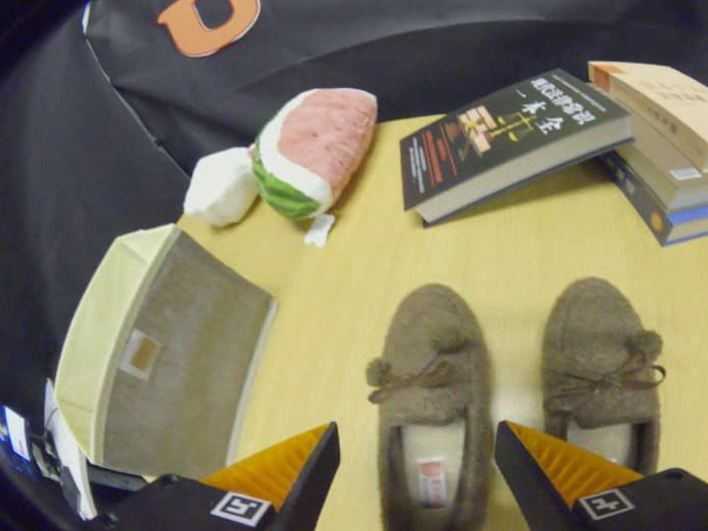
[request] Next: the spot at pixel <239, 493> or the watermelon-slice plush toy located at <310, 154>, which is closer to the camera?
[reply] It's the spot at pixel <239, 493>.
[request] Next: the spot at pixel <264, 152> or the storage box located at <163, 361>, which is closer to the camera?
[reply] It's the storage box located at <163, 361>.
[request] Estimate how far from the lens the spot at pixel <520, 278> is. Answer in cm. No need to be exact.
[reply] Around 28 centimetres.
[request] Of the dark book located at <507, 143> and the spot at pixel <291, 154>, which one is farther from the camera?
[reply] It would be the spot at pixel <291, 154>.
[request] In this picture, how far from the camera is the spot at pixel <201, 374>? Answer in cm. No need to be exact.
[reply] 28 centimetres.
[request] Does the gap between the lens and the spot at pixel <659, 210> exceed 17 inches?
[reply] no
